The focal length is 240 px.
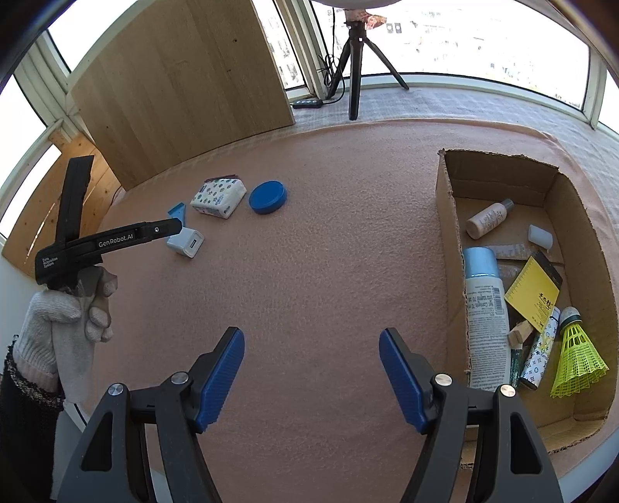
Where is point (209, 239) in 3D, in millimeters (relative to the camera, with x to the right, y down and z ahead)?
(-137, -39, 302)

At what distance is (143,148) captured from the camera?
0.430m

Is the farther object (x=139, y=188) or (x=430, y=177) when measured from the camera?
(x=139, y=188)

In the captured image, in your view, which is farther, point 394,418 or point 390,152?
point 390,152

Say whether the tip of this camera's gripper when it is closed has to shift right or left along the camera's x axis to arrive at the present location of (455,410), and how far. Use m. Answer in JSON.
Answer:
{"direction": "right", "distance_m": 0.044}

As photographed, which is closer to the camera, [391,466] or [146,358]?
[391,466]

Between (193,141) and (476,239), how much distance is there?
1.781 ft

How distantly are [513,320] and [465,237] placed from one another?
0.095m

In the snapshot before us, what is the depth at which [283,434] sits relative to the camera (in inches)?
6.65

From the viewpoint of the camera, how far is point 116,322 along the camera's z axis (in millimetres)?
291

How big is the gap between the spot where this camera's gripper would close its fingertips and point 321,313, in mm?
84

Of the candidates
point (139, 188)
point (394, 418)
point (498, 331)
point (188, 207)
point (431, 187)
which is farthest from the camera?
point (139, 188)

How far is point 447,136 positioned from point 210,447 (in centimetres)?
49.8

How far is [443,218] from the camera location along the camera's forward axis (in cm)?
19.8

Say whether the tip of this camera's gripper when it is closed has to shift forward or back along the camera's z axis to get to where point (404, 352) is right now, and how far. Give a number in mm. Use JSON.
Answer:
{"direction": "back", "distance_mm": 42}

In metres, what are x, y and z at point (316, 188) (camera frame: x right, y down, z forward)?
(0.007, -0.101, 0.289)

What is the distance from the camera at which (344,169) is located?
0.960 feet

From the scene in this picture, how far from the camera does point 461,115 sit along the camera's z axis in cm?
30.3

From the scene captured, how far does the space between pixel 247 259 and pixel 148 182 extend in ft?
1.578

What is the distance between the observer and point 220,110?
0.371m

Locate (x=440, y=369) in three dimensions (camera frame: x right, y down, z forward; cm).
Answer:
(10.4, 8.1, 16.0)

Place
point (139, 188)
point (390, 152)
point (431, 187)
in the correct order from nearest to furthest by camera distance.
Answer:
point (431, 187) → point (390, 152) → point (139, 188)

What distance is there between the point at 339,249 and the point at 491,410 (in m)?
0.200

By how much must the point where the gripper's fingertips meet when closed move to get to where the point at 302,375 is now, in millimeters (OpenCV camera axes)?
(-8, 55, 62)

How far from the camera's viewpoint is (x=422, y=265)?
0.206 meters

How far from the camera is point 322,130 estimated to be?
0.351m

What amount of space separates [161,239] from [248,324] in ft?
0.801
